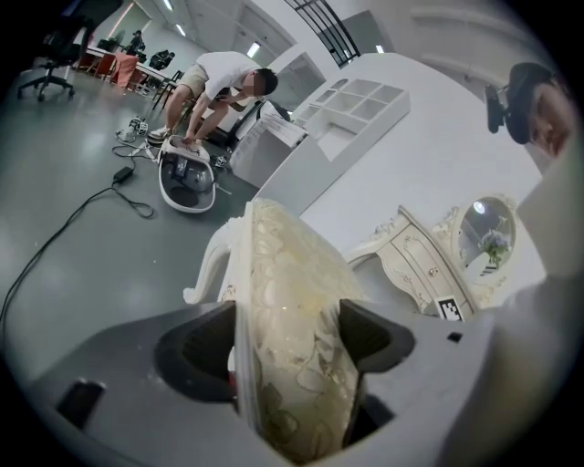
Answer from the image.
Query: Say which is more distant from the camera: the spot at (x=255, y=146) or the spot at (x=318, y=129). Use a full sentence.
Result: Depth comparison of the spot at (x=255, y=146) and the spot at (x=318, y=129): the farther is the spot at (x=318, y=129).
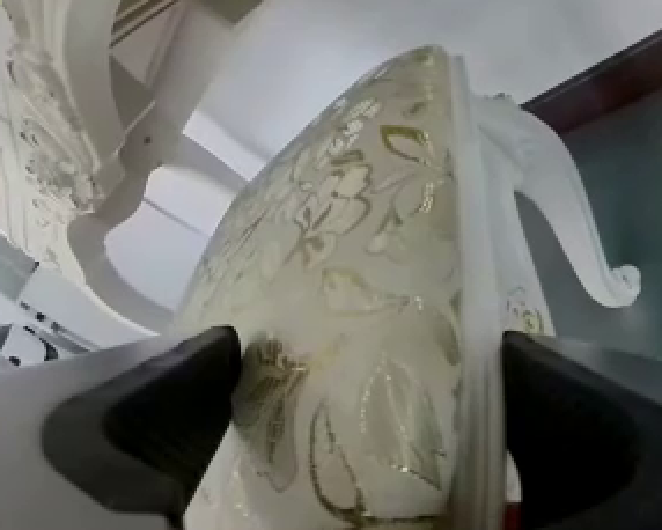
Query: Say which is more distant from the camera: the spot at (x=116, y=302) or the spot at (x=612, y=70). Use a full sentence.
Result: Depth comparison of the spot at (x=116, y=302) and the spot at (x=612, y=70): the farther is the spot at (x=116, y=302).
